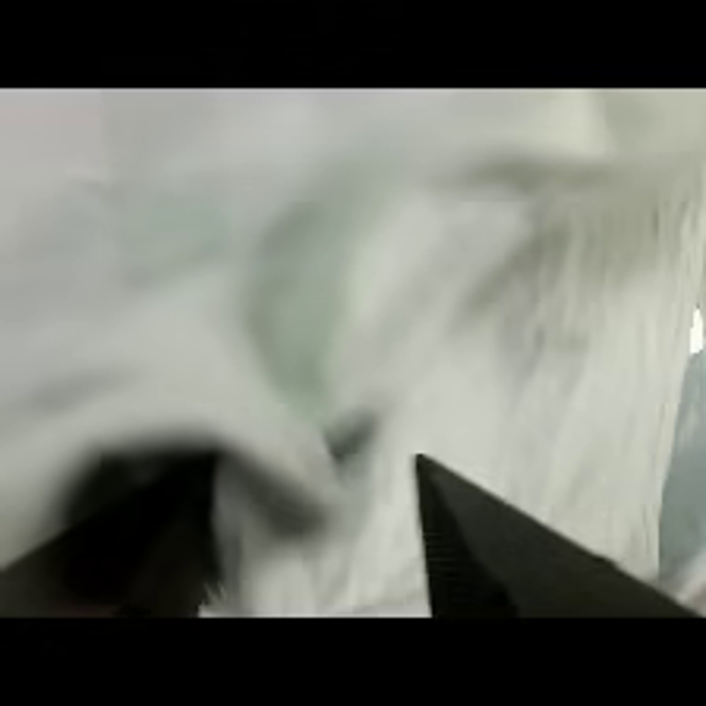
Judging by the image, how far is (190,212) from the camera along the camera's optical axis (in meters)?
0.24

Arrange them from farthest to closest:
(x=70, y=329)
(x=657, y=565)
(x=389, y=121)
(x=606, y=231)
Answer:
1. (x=657, y=565)
2. (x=606, y=231)
3. (x=389, y=121)
4. (x=70, y=329)

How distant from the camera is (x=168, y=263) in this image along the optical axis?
0.787ft

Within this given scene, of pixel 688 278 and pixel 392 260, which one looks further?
pixel 688 278

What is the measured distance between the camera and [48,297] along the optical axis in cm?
21.6

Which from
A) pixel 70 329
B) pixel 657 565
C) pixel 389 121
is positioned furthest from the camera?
pixel 657 565

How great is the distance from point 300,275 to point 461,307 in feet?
0.31

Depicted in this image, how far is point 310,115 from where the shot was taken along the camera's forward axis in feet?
0.89

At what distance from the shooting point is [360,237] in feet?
0.96

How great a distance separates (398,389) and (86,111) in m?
0.17

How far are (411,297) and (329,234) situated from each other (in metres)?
0.05

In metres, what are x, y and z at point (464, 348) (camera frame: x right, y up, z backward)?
(0.062, 0.008, -0.344)

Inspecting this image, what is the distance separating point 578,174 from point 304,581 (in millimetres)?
243

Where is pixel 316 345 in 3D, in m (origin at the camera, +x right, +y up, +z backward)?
(-0.005, 0.008, -0.286)

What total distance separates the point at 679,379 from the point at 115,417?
1.277 ft

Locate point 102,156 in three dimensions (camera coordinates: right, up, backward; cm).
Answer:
(-6.7, 6.2, -22.3)

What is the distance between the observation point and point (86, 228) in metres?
0.22

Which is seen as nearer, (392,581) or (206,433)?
(206,433)

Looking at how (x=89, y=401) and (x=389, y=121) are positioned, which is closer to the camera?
(x=89, y=401)

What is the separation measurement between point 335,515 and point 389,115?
0.16 m

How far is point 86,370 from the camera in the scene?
0.23 m

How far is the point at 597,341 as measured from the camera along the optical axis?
0.42 metres

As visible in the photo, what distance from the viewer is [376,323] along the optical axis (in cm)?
30.5
